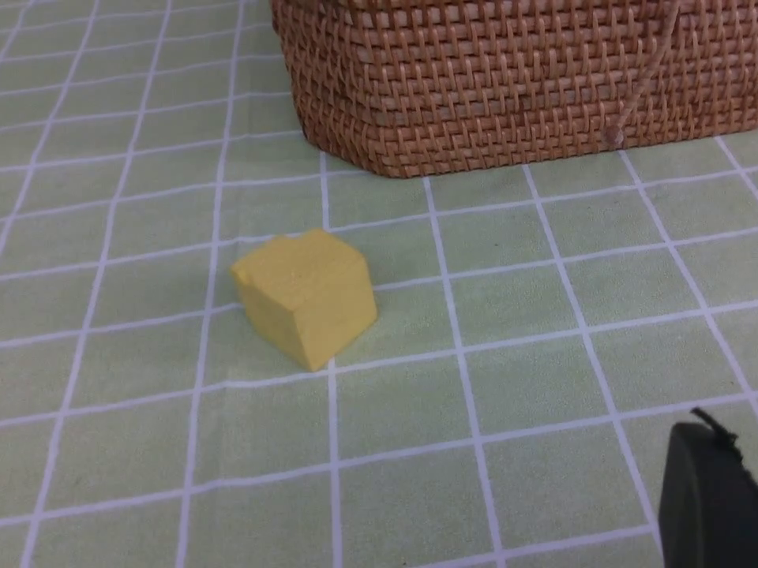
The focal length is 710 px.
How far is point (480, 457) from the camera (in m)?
0.235
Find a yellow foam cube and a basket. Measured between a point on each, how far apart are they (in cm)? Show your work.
Yellow foam cube: pixel (302, 297), depth ≈ 24.2 cm
Basket: pixel (547, 80), depth ≈ 31.1 cm
Offset across the image ≈ 13.1 cm
Depth offset = 31.1 − 24.2 = 6.9 cm
Total distance = √(offset across the image² + depth offset²) = √(13.1² + 6.9²) = 14.8 cm
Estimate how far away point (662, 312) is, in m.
0.274
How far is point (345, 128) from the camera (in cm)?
32.9
